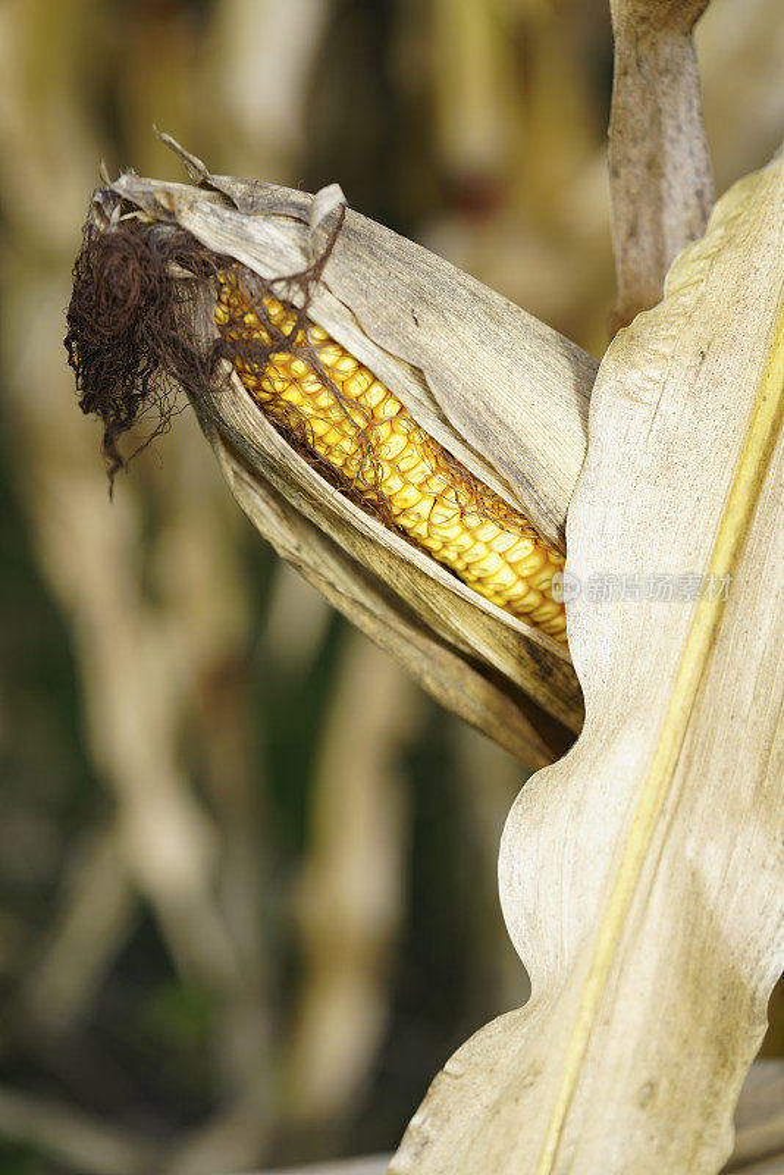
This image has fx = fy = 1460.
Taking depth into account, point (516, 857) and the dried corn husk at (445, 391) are 5.3 inches apart.
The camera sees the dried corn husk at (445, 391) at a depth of 16.6 inches.
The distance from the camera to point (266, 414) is 17.2 inches.
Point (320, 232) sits 16.2 inches from the camera.
